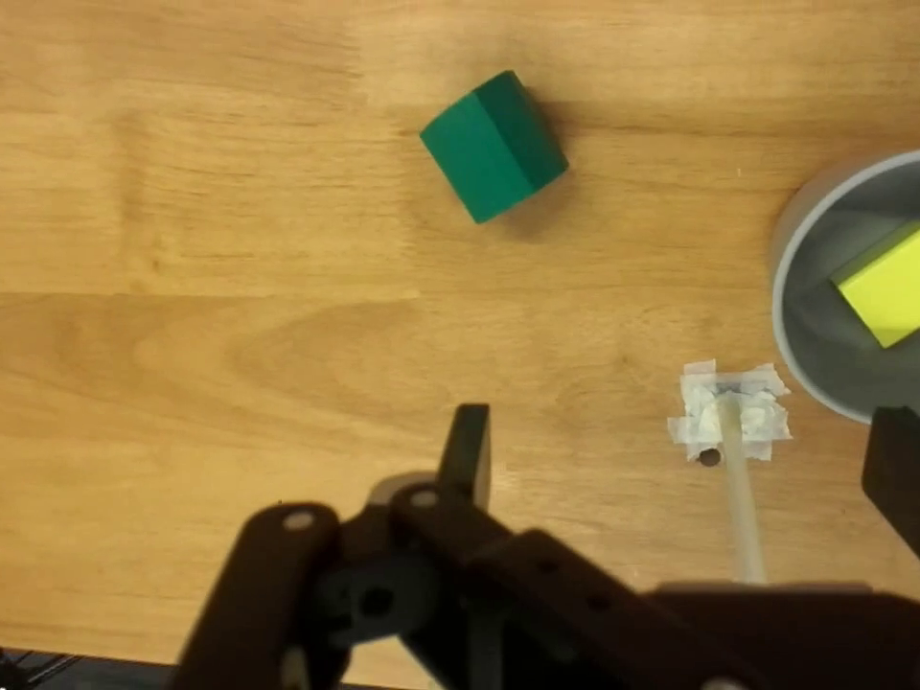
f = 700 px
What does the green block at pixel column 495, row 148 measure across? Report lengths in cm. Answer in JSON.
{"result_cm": 3.9}

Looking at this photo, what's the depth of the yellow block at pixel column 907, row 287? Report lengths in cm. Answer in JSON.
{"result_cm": 22.2}

